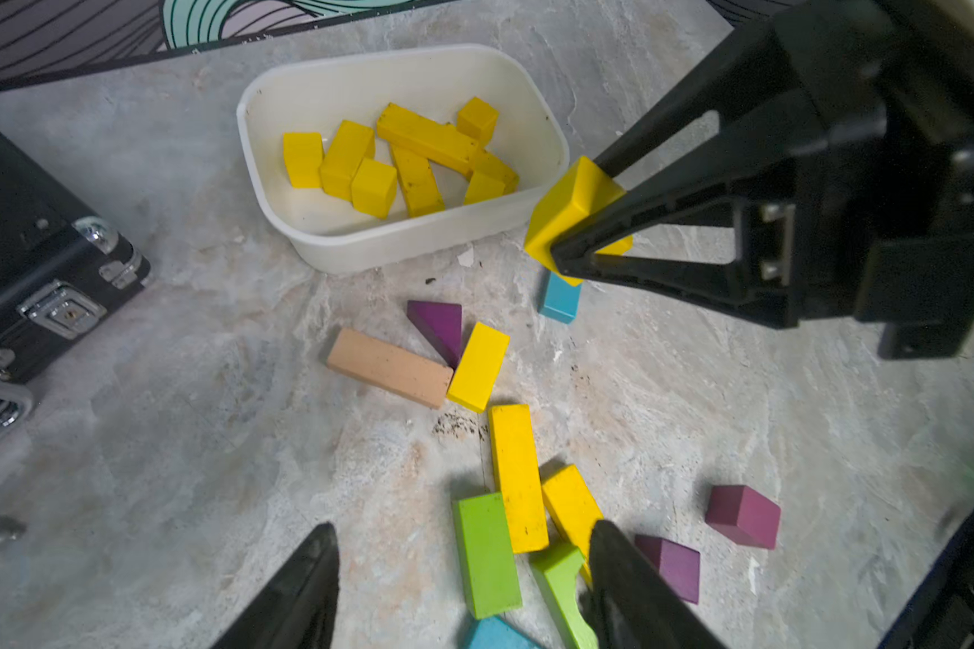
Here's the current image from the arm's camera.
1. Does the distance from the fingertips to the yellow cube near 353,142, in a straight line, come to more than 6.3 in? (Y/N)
Y.
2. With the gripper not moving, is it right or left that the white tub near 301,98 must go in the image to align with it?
Right.
